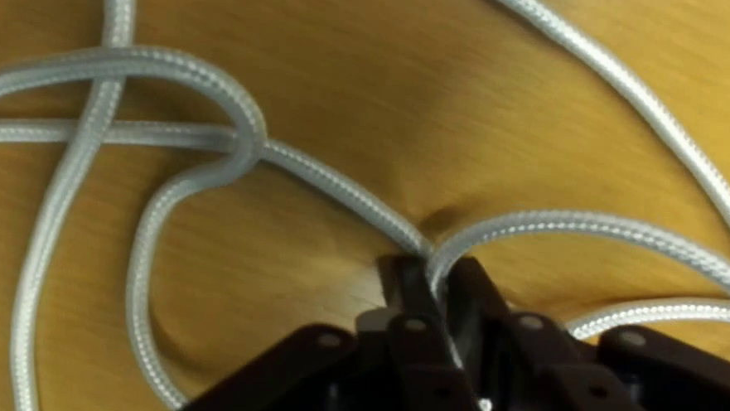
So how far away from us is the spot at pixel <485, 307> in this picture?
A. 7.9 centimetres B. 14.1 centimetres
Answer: B.
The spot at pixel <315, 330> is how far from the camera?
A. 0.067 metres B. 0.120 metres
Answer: B.
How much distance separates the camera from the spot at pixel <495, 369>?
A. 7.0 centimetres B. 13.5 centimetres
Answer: B.
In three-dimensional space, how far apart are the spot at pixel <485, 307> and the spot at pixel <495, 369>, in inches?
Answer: 0.5 inches
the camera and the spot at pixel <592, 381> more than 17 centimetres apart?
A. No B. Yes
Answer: A.
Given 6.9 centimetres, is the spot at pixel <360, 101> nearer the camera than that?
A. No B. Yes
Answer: A.
